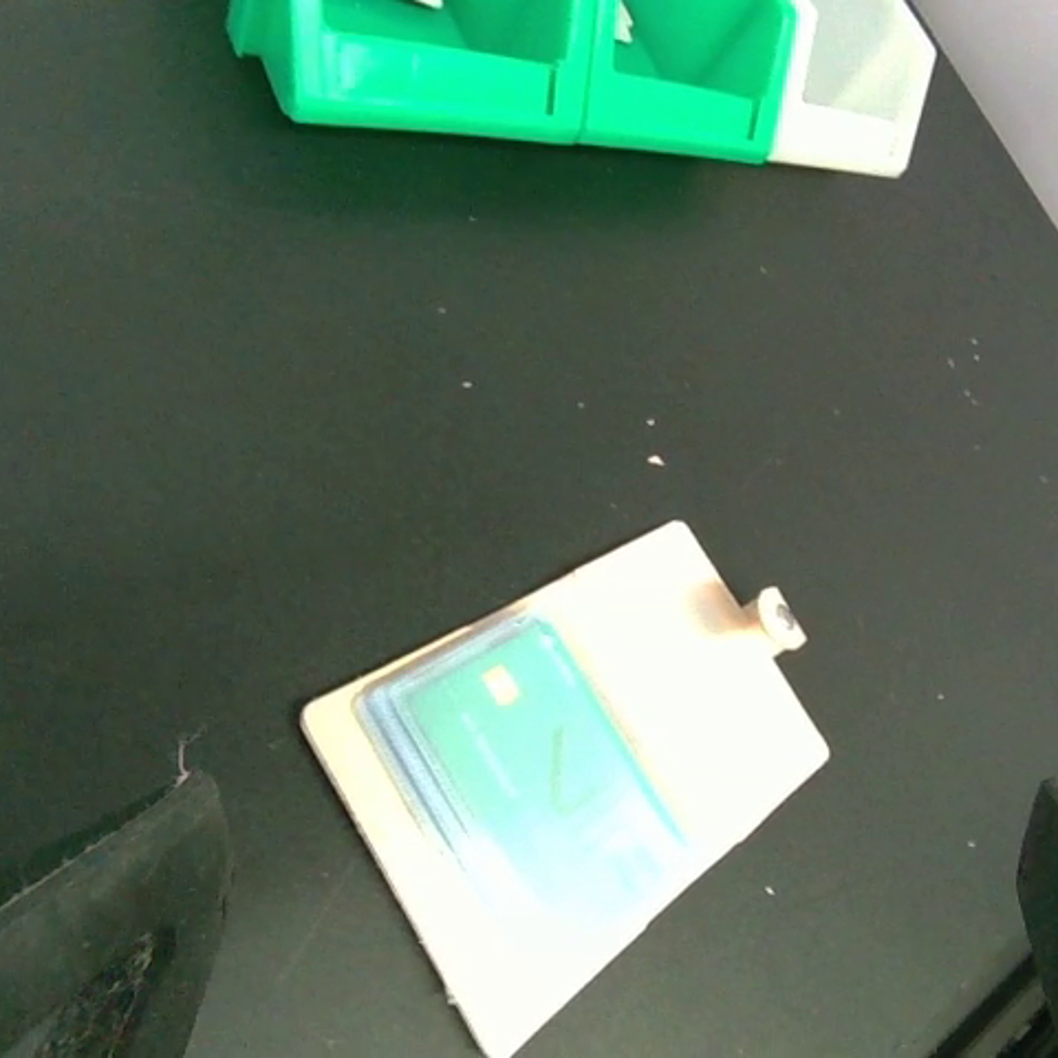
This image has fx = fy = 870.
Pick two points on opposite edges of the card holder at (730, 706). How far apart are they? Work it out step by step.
True size ≈ 10.2 cm
Opposite edges: (510, 604), (672, 900)
Size in pixels = √((672 − 510)² + (900 − 604)²) = 337 px
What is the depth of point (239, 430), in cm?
25.7
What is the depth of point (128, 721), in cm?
21.0
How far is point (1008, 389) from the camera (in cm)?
51.3
